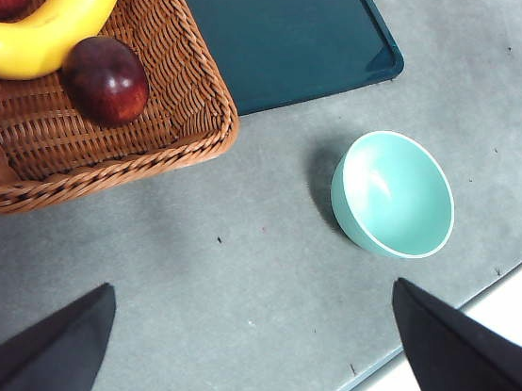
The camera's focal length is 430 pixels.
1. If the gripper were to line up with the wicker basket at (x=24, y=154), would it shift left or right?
left
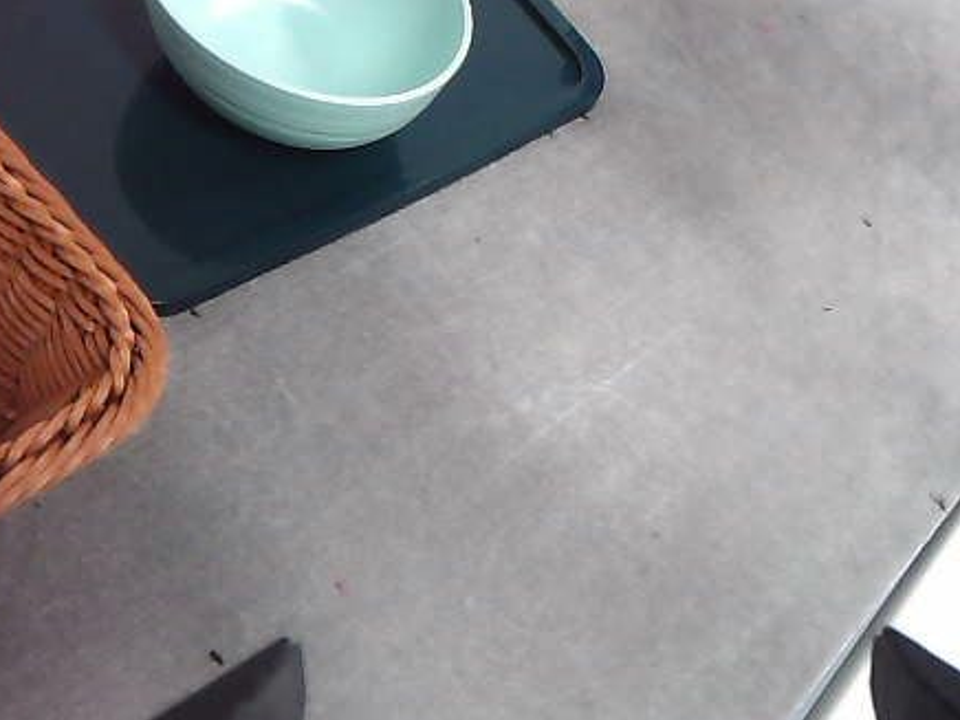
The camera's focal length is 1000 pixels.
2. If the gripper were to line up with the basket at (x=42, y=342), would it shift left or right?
left
